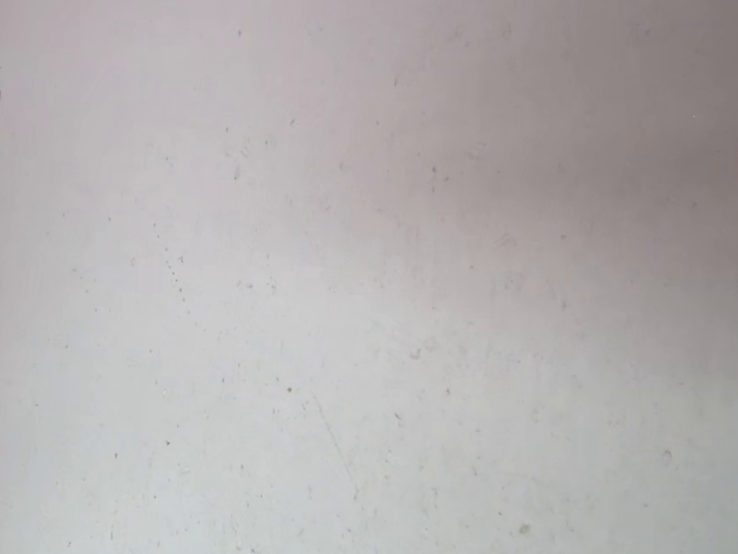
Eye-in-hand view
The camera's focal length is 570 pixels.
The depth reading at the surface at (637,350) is 19.5 cm.
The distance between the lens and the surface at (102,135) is 30.0 cm.
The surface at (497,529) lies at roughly 20.0 cm from the camera.
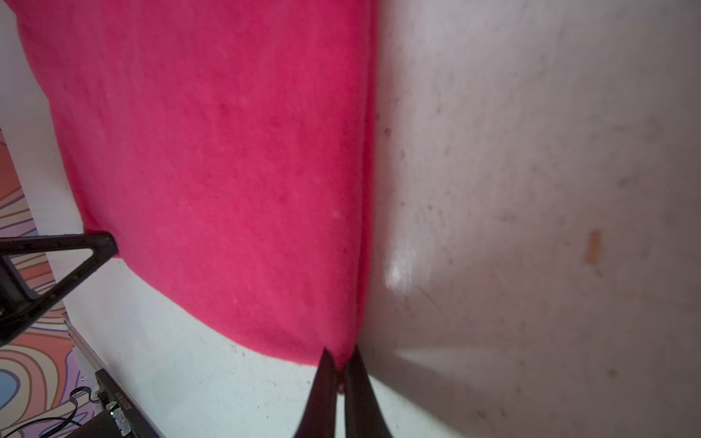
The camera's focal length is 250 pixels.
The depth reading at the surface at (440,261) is 6.9 cm.
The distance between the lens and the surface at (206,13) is 7.0 cm.
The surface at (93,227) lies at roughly 21.5 cm from the camera.
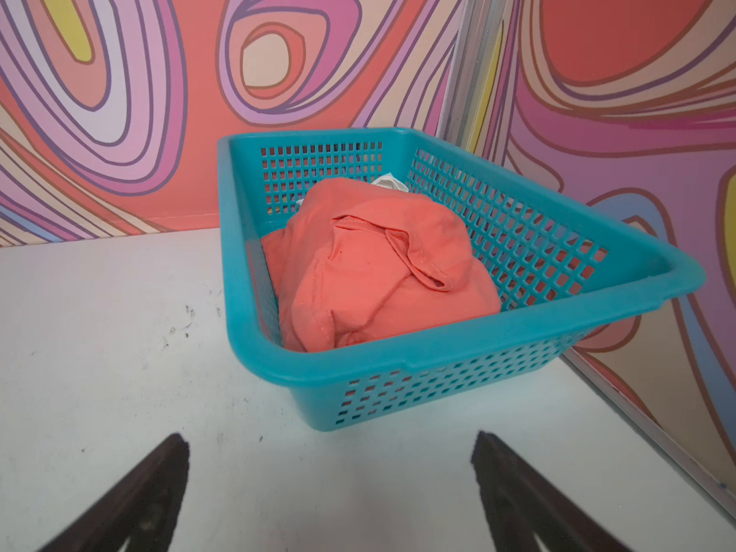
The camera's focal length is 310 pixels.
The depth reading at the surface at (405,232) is 24.8 cm.
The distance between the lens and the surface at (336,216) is 27.7 cm.
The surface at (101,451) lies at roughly 16.9 cm from the camera.
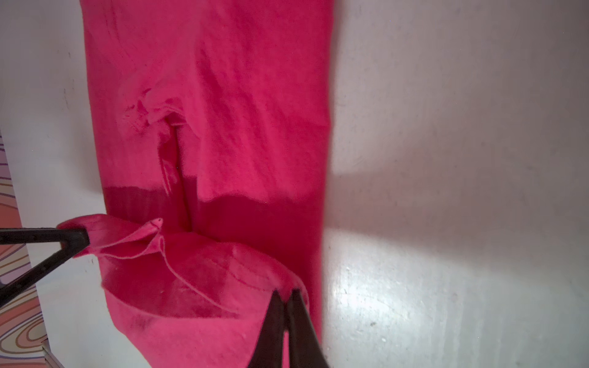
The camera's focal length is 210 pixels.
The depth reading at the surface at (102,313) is 29.7 cm.
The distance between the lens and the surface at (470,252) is 9.3 cm.
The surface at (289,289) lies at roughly 9.3 cm from the camera.
